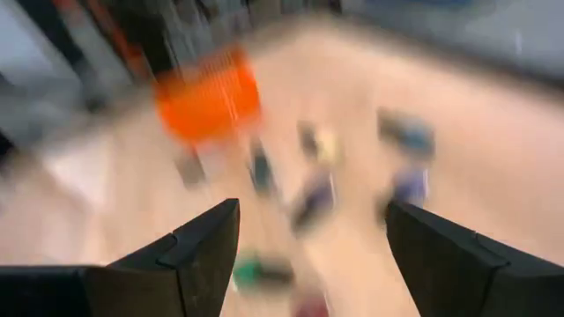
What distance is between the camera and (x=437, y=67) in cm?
34.8

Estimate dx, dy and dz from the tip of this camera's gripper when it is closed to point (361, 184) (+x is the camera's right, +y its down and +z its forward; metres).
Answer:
(0.061, 0.003, 0.151)

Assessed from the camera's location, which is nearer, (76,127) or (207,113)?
(207,113)

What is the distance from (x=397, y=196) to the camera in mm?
242

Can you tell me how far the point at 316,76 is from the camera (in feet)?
1.348

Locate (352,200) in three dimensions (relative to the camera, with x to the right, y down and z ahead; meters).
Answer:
(0.061, 0.035, 0.252)

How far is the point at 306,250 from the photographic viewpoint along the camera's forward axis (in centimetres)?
23.1

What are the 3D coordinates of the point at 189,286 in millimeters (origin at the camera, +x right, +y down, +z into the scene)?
(-21, 29, 64)

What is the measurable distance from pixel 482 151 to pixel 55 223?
471 millimetres

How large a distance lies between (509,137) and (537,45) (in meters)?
0.138

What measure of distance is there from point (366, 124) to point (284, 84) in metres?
0.157

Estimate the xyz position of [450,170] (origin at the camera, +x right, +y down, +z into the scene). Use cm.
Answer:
(14.5, 0.8, 24.5)

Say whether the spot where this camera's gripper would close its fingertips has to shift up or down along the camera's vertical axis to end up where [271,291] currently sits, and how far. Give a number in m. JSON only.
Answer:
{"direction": "down", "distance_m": 0.081}

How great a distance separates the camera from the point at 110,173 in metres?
0.385

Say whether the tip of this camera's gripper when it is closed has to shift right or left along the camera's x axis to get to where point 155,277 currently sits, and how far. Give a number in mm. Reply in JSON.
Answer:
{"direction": "left", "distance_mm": 33}

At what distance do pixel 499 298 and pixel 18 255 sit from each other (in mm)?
443

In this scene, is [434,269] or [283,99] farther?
[283,99]

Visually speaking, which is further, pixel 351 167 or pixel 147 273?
pixel 351 167

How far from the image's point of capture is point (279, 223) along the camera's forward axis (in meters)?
0.256

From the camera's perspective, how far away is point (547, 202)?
0.205 meters

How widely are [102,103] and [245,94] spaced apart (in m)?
0.328

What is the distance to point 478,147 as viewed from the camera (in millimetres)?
253

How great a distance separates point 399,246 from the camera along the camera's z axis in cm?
9.5

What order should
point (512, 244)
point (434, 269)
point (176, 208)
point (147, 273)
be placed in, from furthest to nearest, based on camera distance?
point (176, 208), point (512, 244), point (434, 269), point (147, 273)

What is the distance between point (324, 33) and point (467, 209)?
38.7cm

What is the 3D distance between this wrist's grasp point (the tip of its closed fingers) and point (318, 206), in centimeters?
15.1

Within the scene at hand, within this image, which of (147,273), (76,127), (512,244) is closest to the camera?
(147,273)
